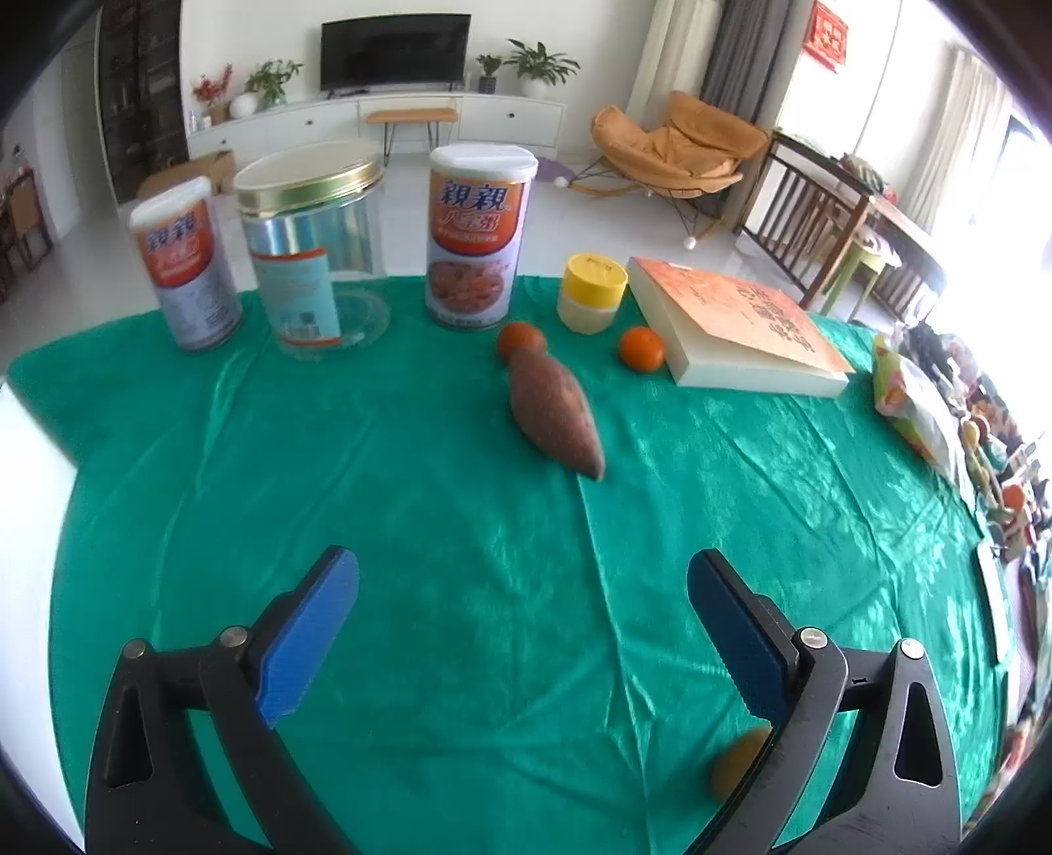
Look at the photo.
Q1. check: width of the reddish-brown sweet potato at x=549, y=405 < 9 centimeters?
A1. yes

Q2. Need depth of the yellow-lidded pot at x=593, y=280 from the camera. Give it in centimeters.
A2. about 26.1 centimeters

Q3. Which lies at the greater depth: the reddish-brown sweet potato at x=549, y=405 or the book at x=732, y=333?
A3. the book

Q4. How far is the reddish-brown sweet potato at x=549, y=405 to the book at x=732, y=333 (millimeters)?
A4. about 157 millimeters

